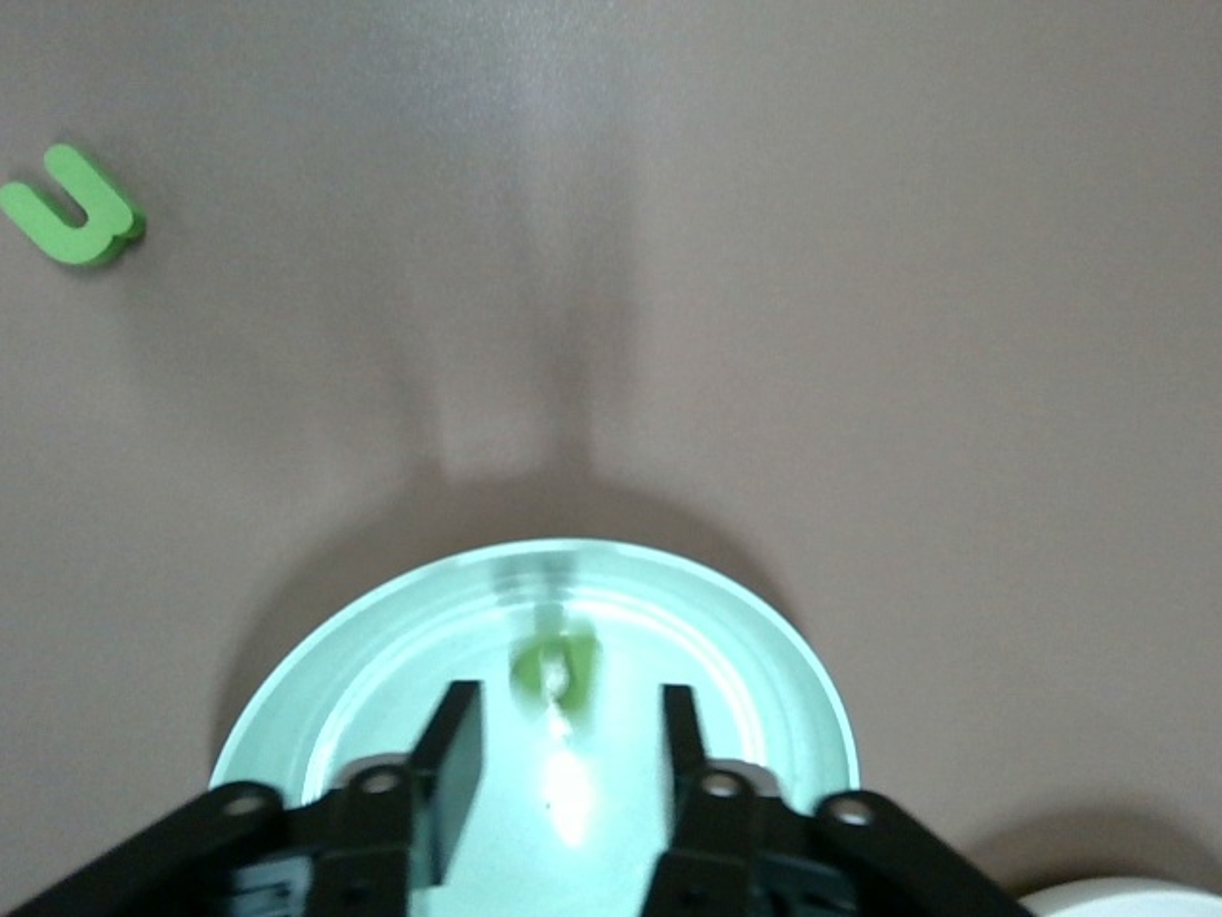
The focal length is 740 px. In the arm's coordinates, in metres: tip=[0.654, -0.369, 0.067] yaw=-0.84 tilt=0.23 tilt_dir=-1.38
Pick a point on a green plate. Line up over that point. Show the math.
Green plate: pixel (575, 629)
Where the gripper would land: (541, 624)
Error right in the image ≈ 0.010 m
Error up in the image ≈ -0.002 m
Image right, in the arm's axes = (cos(yaw), sin(yaw)) = (cos(-0.84), sin(-0.84)) = (0.667, -0.745)
Image up, in the arm's axes = (-sin(yaw), cos(yaw)) = (0.745, 0.667)
Move = error right * image right + error up * image up = 0.010 * (0.667, -0.745) + (-0.002) * (0.745, 0.667) = (0.005, -0.009) m
Goal = tip + move = (0.654, -0.369) + (0.005, -0.009) = (0.659, -0.378) m
Distance to move = sqrt(0.005^2 + (-0.009)^2) = 0.010 m
Already lined up (within 0.02 m)? 0.010 < 0.02, so yes
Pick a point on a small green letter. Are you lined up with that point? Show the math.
Small green letter: pixel (111, 224)
Where the gripper would land: (541, 624)
Error right in the image ≈ -0.104 m
Error up in the image ≈ 0.120 m
Image right, in the arm's axes = (cos(yaw), sin(yaw)) = (cos(-0.84), sin(-0.84)) = (0.667, -0.745)
Image up, in the arm's axes = (-sin(yaw), cos(yaw)) = (0.745, 0.667)
Move = error right * image right + error up * image up = -0.104 * (0.667, -0.745) + 0.120 * (0.745, 0.667) = (0.020, 0.158) m
Goal = tip + move = (0.654, -0.369) + (0.020, 0.158) = (0.674, -0.211) m
Distance to move = sqrt(0.020^2 + 0.158^2) = 0.159 m
Lined up (within 0.02 m)? 0.159 >= 0.02, so no
